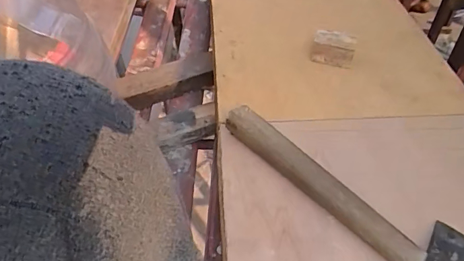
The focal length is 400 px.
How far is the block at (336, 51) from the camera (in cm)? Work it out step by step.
Endpoints: (311, 43), (354, 52)
Physical size ≈ 7.4 cm
Apparent size = √((354 − 311)² + (52 − 43)²) = 44 px
Depth = focal length × physical size / apparent size = 400 × 7.4 / 44 = 67.3 cm
